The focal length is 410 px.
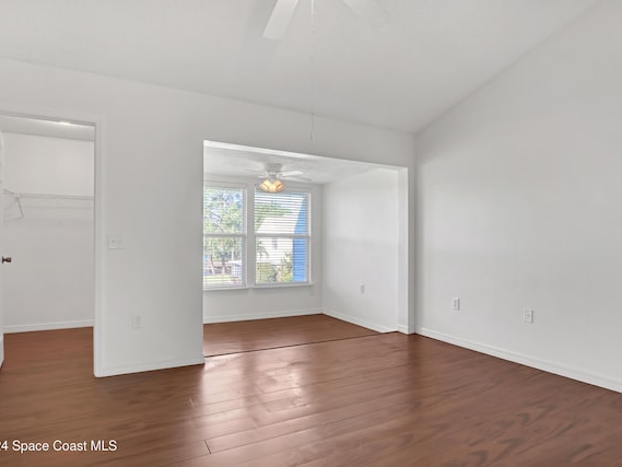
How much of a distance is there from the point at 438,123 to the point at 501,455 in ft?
12.0

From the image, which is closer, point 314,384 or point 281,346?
point 314,384

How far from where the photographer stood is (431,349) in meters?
4.34

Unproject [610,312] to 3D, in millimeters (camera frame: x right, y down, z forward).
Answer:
(2396, 630, 3202)

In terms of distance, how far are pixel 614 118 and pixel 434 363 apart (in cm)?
257

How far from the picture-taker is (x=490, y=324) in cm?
417

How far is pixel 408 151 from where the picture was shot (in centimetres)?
508

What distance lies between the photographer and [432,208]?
4885 millimetres

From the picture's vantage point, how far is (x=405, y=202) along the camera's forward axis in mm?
5112

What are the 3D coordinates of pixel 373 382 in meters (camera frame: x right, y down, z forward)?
(0.51, 1.22, 3.33)

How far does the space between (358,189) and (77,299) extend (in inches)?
167

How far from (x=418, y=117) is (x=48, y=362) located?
4597 millimetres

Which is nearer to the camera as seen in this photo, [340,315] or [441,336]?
[441,336]

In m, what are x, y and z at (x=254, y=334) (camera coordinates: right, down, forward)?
(-0.75, 1.32, 5.36)

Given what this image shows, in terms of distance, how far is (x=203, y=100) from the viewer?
150 inches

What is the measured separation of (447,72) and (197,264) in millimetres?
3044

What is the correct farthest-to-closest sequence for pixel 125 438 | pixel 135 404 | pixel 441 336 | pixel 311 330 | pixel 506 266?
pixel 311 330
pixel 441 336
pixel 506 266
pixel 135 404
pixel 125 438

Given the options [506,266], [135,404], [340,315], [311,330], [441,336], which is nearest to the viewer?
[135,404]

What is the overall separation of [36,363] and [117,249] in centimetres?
144

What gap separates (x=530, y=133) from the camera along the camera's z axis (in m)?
3.81

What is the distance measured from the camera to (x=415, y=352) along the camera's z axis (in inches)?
166

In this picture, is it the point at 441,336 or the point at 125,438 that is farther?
the point at 441,336

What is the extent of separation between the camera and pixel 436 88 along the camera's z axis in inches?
165
